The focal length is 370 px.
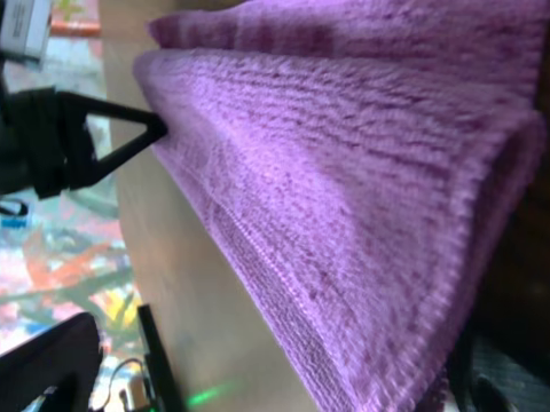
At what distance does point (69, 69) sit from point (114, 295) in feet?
2.857

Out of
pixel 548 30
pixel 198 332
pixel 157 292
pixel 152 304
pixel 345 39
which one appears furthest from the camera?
pixel 152 304

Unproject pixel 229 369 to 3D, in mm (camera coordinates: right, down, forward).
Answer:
(-34, 122, 277)

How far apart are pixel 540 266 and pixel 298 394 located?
137 millimetres

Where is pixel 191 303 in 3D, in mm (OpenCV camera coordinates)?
(-79, 93, 354)

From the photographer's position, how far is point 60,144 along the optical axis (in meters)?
0.238

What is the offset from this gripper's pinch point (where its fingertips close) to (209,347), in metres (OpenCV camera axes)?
(-0.055, 0.088, 0.225)

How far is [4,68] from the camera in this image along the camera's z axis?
23.4cm

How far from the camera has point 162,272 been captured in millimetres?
473

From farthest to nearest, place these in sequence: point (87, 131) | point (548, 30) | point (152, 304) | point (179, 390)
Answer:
point (152, 304) → point (179, 390) → point (87, 131) → point (548, 30)

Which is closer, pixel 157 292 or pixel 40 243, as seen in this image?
pixel 157 292

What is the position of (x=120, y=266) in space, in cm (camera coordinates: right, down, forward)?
(-57.8, 22.5, 138.0)

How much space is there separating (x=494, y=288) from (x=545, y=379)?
2.5 cm

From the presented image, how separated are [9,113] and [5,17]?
63 mm

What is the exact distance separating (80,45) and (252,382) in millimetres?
1004

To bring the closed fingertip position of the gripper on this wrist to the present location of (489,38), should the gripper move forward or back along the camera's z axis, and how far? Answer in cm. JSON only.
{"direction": "back", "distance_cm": 1.9}

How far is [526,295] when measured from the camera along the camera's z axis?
3.08 inches

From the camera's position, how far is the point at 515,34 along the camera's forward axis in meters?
0.072

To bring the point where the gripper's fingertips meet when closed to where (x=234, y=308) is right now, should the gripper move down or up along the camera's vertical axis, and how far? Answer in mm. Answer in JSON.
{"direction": "down", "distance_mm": 33}

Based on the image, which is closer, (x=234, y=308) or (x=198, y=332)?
(x=234, y=308)

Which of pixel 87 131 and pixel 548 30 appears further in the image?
pixel 87 131

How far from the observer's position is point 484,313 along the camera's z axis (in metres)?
0.088

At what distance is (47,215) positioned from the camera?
3.777 ft

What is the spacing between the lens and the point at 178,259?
0.377 m

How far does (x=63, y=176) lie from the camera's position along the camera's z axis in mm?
244

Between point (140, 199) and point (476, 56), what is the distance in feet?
1.747

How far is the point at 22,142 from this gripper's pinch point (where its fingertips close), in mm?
212
